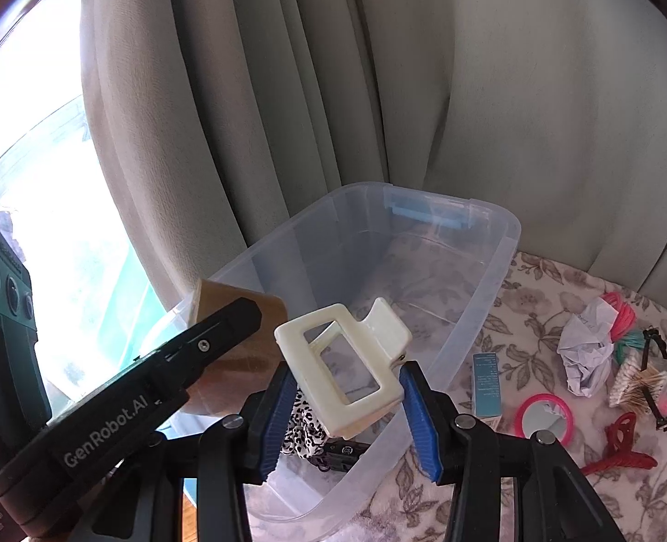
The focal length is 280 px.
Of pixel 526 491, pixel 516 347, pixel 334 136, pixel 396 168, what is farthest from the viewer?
pixel 396 168

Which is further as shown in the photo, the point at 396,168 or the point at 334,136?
the point at 396,168

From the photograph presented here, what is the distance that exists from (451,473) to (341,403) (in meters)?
0.050

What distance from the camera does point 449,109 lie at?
312mm

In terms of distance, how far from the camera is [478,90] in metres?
0.262

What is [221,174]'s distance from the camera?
9.11 inches

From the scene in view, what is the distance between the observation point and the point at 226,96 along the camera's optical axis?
192 millimetres

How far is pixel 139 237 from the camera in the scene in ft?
0.683

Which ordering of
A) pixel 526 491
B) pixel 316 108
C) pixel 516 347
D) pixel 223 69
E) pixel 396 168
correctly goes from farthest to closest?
pixel 396 168 → pixel 316 108 → pixel 516 347 → pixel 223 69 → pixel 526 491

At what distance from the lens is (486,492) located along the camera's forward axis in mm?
42

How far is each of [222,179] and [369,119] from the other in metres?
0.247

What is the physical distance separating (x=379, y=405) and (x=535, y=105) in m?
0.358

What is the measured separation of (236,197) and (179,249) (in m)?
0.072

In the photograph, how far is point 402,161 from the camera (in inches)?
16.34

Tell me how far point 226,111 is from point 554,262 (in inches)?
18.74

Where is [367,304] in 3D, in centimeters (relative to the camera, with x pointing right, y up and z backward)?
(4.8, -4.7, -39.0)

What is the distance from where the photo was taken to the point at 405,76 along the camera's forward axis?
31.3 cm

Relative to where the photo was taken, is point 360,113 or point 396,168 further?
point 396,168

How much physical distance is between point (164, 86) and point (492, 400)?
14.62 inches

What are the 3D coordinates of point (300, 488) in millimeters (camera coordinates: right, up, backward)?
(-35, -209, -213)

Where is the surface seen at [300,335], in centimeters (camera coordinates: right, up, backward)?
(-1.4, -2.7, -11.5)

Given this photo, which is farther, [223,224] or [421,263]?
[421,263]

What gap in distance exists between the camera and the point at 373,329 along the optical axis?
0.397 feet
